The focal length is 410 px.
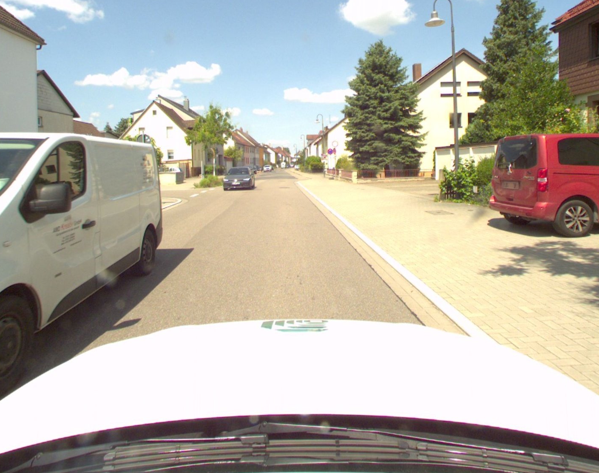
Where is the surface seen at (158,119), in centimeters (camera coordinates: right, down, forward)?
(-1839, -1498, 5161)

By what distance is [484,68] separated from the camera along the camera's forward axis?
98.6ft

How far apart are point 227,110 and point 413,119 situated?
15.4 meters

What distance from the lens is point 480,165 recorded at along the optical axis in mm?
13229

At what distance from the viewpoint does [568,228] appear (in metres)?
7.59

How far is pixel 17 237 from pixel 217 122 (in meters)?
32.5

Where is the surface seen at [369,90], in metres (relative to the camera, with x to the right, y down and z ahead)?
(5.18, -10.69, 29.44)

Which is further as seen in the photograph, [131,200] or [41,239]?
[131,200]

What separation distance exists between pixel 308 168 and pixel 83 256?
73921 millimetres

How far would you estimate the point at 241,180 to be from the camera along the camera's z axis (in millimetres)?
25816

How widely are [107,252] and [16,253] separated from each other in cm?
153

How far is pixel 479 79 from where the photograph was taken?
35.1m

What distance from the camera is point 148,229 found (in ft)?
19.5

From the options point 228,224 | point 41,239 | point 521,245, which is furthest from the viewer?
point 228,224

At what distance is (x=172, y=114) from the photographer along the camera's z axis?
55.8 m

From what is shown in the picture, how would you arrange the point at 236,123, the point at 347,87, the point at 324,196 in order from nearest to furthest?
the point at 324,196 < the point at 347,87 < the point at 236,123

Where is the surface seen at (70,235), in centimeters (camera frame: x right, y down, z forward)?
(-209, -2, 376)

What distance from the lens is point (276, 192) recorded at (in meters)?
23.4

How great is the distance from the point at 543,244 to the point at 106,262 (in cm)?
667

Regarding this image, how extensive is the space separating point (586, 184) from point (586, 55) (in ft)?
28.0

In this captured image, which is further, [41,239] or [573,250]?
[573,250]

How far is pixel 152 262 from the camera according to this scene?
20.7 feet

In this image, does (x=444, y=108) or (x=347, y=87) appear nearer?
(x=347, y=87)
